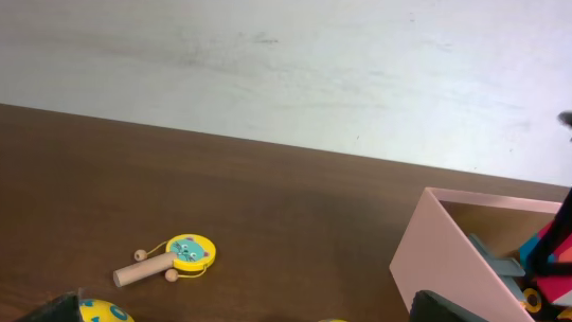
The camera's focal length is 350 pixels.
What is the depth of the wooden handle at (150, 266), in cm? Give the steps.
Actual span ≈ 5.5 cm
Edges: (115, 279), (174, 259)
Span in pixels = √((174 - 115)² + (279 - 259)²) = 62 px
Depth = focal length · actual span / span in pixels = 350 · 5.5 / 62 = 31.0 cm
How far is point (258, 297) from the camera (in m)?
0.32
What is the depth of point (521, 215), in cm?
32.6
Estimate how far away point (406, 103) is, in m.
0.57
